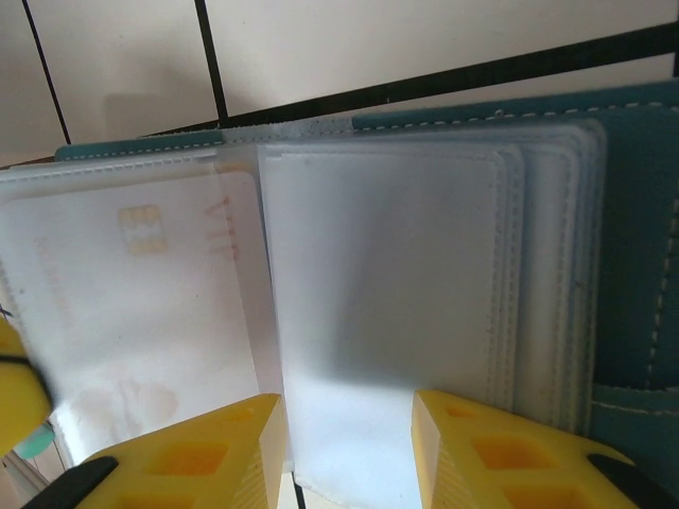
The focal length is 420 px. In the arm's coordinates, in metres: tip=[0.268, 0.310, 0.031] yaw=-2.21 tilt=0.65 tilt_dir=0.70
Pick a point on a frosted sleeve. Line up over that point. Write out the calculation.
Frosted sleeve: pixel (382, 308)
Spot straight below the gripper: (356, 406)
Gap right in the image ≈ 0.006 m
Gap up in the image ≈ 0.027 m
Image right, in the arm's axes = (cos(yaw), sin(yaw)) = (cos(-2.21), sin(-2.21)) = (-0.597, -0.803)
Image up, in the arm's axes = (-sin(yaw), cos(yaw)) = (0.803, -0.597)
Move = gap right * image right + gap up * image up = 0.006 * (-0.597, -0.803) + 0.027 * (0.803, -0.597) = (0.018, -0.021) m
Goal = tip + move = (0.268, 0.310) + (0.018, -0.021) = (0.286, 0.289) m
Length of the move = sqrt(0.018^2 + (-0.021)^2) = 0.028 m
Lined up before moving (within 0.02 m)? 0.028 >= 0.02, so no
